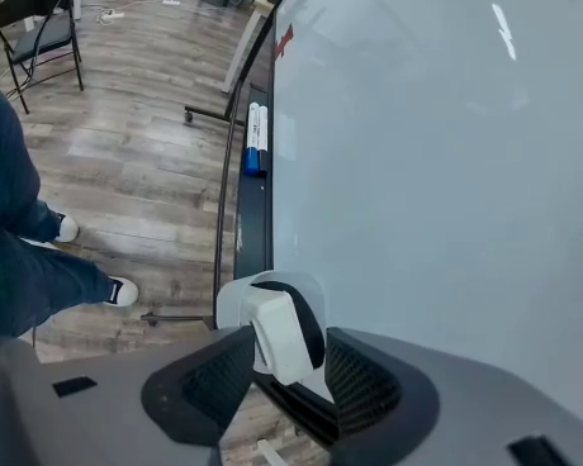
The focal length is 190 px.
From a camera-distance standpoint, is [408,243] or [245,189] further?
[245,189]

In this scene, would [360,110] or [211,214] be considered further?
[211,214]

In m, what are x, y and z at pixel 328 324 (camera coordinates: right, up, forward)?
(0.031, -0.076, 0.147)

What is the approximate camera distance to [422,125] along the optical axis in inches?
3.78

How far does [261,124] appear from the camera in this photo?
281 millimetres

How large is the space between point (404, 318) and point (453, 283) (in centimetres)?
3.4

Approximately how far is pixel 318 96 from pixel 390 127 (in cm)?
12.6

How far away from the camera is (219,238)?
68.3 centimetres

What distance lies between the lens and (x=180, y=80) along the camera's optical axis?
1.127 m

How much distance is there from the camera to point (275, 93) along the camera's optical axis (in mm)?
326

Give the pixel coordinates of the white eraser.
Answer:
(281, 329)

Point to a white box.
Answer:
(247,291)

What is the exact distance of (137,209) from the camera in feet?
2.742

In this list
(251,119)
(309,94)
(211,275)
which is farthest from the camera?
(211,275)

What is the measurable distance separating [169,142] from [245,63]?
0.651m

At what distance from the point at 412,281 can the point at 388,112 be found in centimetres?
11.8

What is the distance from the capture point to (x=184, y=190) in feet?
3.300

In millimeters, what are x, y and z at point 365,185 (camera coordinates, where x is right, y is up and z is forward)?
(55, 35, 134)

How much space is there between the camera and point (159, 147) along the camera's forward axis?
3.155 ft
